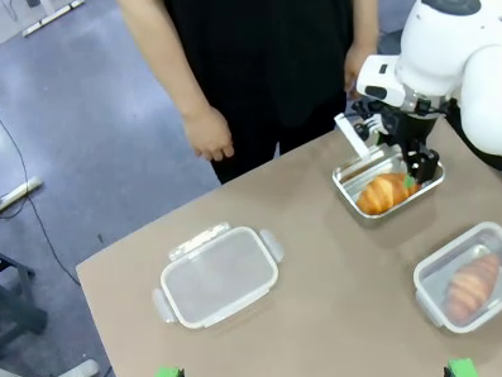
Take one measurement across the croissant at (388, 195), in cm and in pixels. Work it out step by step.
Physical size ≈ 6.2 cm
Endpoints: (377, 176), (395, 207)
Size in pixels = √((395 - 377)² + (207 - 176)²) = 36 px
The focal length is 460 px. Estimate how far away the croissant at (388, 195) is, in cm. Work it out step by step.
Depth = focal length · physical size / size in pixels = 460 · 6.2 / 36 = 79.2 cm
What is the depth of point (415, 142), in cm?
64.8
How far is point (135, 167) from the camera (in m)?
1.972
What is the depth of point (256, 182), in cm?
85.3
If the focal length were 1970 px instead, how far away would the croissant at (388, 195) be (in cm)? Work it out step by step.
Depth = focal length · physical size / size in pixels = 1970 · 6.2 / 36 = 339.3 cm
